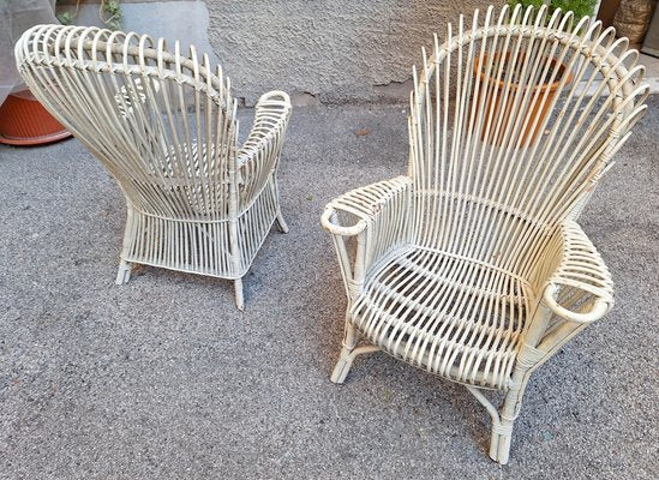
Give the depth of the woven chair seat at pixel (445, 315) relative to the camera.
roughly 1.68 m
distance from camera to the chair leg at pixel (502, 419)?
roughly 1.65 m
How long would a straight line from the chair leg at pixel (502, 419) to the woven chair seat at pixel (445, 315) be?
roughly 0.30 m
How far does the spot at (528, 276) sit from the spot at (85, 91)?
roughly 1.27 m
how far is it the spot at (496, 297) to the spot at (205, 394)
roughly 0.88 m
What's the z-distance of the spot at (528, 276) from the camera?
roughly 1.77 m
